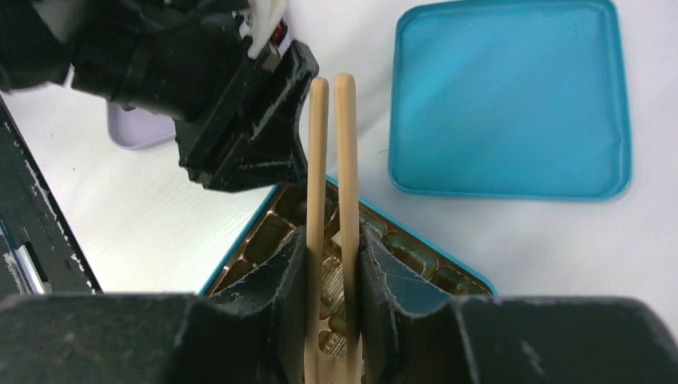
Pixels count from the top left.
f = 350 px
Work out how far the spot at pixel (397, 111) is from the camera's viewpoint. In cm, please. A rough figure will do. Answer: 32
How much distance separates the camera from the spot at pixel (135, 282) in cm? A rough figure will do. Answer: 34
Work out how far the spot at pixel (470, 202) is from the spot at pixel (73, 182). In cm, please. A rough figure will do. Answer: 42
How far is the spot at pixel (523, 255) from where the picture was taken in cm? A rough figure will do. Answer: 27
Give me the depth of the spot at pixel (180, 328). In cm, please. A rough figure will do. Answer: 3
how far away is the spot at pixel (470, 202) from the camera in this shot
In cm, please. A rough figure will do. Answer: 29
